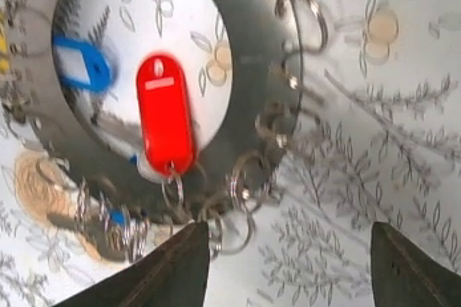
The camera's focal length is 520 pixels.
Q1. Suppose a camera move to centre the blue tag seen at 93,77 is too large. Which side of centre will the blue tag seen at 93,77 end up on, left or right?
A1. right

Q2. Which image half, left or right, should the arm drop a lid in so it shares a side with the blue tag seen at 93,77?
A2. left

